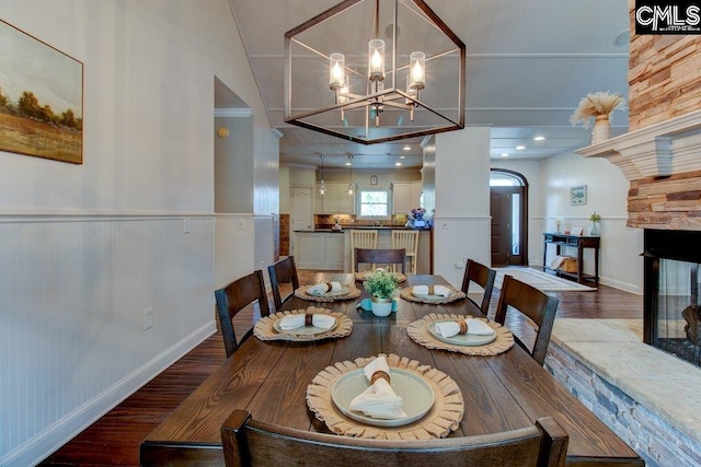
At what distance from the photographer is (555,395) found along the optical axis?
0.78 m

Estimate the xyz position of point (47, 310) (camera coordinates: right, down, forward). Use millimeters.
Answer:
(-1440, 365, 1538)

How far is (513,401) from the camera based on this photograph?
0.76 metres

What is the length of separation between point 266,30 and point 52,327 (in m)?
3.41

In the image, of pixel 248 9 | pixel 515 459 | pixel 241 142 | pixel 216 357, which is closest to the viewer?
pixel 515 459

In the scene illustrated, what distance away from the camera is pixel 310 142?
19.4ft

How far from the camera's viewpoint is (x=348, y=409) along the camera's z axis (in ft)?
2.25

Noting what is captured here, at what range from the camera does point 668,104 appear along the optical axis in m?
1.53

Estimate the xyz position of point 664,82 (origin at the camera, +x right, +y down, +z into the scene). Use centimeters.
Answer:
(151, -73, 156)

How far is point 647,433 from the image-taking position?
1.30 m

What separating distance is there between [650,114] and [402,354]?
1789mm

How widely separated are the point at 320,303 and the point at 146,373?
4.93 feet

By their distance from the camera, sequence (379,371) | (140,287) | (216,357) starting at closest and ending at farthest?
(379,371), (140,287), (216,357)

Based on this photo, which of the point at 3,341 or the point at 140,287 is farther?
the point at 140,287

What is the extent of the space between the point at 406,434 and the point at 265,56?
419 cm

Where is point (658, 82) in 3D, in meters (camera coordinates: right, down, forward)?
(1.51, -0.74, 1.59)

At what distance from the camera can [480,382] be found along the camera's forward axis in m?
0.85

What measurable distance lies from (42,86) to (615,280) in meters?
7.04

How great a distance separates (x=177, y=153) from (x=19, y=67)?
115cm

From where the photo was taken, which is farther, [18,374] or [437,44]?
[437,44]

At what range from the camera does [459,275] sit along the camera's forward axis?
4.82 metres

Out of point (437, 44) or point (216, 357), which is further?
point (437, 44)

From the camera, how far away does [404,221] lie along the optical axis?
8.95 metres
